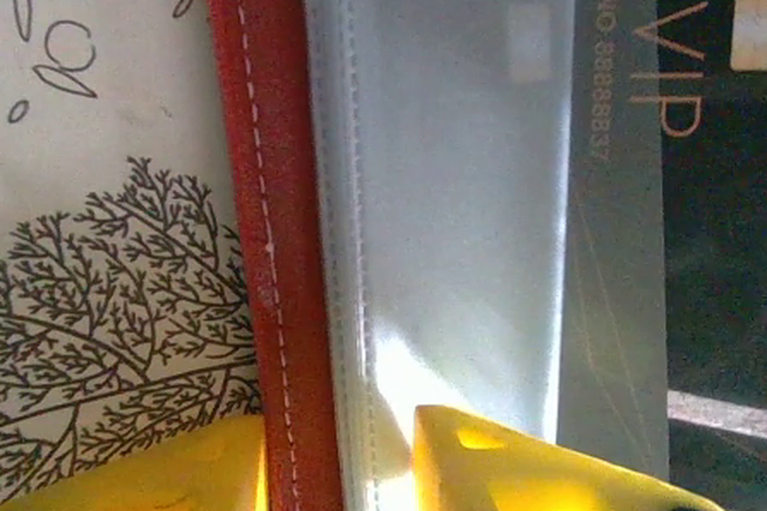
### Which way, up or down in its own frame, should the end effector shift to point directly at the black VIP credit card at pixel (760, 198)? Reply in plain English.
In the gripper frame, the vertical direction toward the black VIP credit card at pixel (760, 198) is up.

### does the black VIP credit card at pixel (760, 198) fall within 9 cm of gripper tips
yes

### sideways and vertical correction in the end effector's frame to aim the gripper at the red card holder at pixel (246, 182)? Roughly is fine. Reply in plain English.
In the end effector's frame, pointing the fingers straight at the red card holder at pixel (246, 182) calls for a shift of 1 cm to the left and 4 cm up.

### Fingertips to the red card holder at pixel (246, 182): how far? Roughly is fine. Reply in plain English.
The distance from the fingertips to the red card holder at pixel (246, 182) is 4 cm.

